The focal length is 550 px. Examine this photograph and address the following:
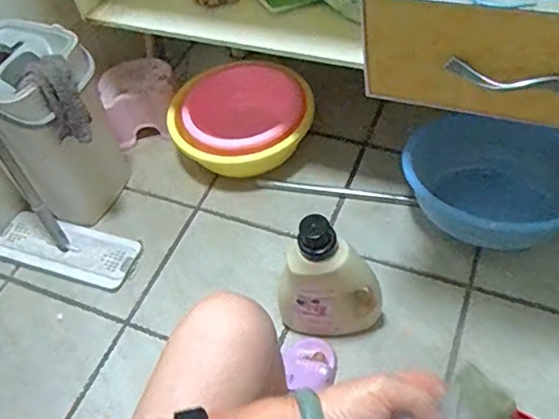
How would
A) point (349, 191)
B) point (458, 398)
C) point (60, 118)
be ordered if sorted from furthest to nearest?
point (349, 191), point (60, 118), point (458, 398)

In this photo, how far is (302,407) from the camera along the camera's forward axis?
15.47 inches

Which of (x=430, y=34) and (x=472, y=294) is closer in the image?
(x=430, y=34)

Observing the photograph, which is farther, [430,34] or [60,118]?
[60,118]

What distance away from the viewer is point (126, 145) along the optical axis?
1.40 metres

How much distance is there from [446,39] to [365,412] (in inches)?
15.66

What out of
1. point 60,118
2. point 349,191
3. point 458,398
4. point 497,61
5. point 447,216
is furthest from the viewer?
point 349,191

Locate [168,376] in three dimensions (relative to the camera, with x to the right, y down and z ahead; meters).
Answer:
(-0.102, 0.153, 0.501)

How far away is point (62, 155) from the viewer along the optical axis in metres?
1.35

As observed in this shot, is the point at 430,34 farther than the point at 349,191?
No

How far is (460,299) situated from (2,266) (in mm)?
971

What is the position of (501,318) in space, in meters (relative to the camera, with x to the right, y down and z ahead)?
(0.413, 0.202, 1.014)

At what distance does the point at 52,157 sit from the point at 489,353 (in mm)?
1076

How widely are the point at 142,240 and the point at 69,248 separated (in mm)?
156

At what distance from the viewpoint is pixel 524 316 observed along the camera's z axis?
40.14 inches

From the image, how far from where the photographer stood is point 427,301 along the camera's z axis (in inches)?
40.90

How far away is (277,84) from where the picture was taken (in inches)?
49.60

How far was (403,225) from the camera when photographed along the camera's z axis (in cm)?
119.7

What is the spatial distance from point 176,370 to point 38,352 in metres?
0.70

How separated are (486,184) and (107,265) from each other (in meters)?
0.79

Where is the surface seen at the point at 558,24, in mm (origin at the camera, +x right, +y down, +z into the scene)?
(264, -175, 515)

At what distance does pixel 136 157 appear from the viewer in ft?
4.49

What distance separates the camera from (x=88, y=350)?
1.06 meters
